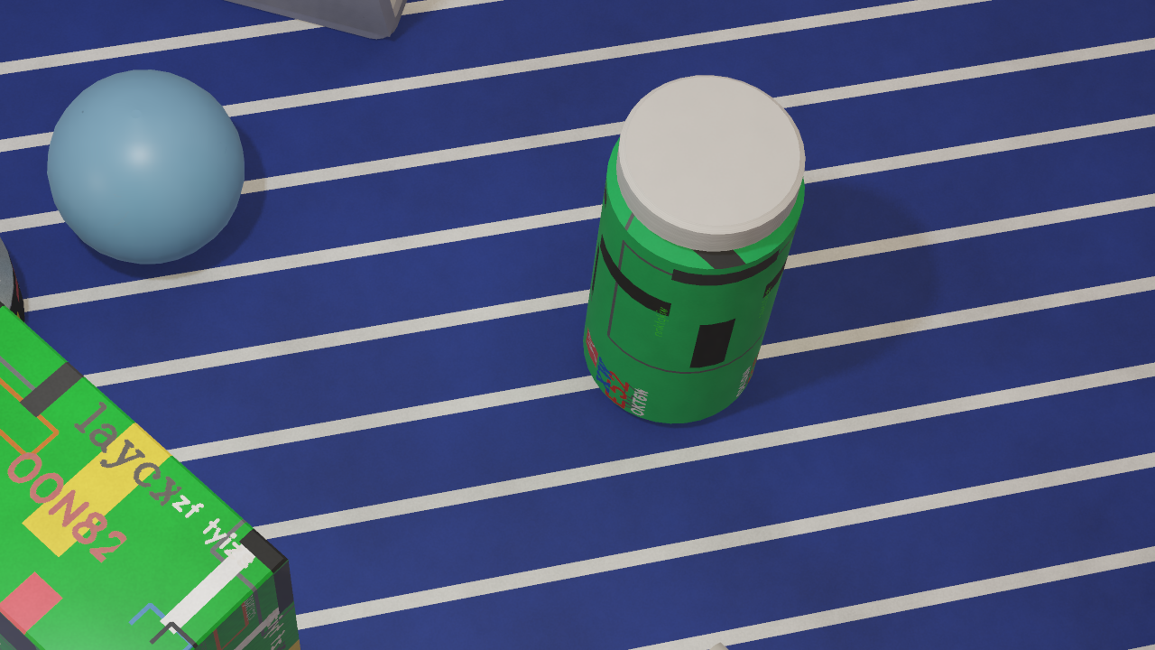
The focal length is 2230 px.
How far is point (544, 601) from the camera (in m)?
0.80
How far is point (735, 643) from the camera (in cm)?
79.3
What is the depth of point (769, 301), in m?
0.77
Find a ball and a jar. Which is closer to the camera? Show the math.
Ball: at (145, 166), depth ≈ 79.2 cm
Jar: at (691, 246), depth ≈ 71.5 cm
Depths: 71.5 < 79.2
Answer: jar
